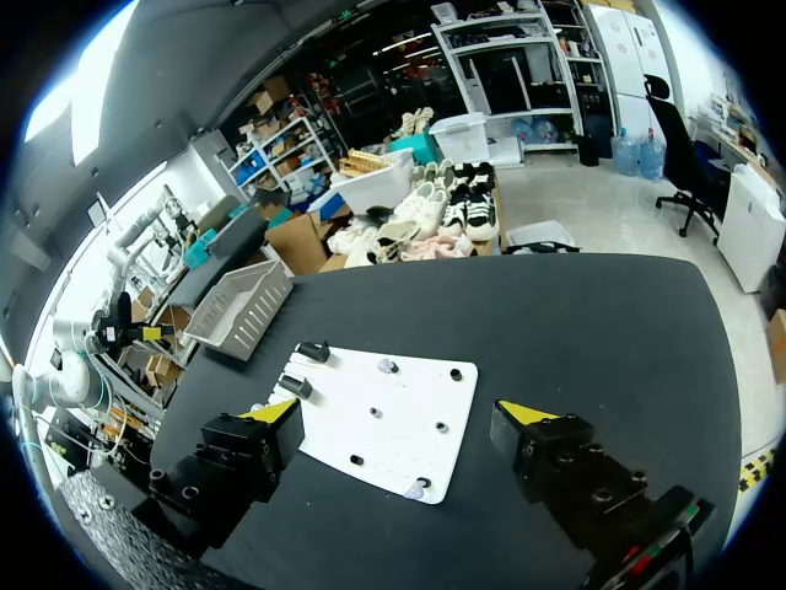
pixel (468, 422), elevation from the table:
0 inches.
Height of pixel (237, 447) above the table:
9 inches.
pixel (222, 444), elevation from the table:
9 inches.
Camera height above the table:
10 inches.
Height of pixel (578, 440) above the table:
7 inches.
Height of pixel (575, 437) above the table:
7 inches.
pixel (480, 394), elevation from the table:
0 inches.
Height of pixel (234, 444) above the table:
9 inches.
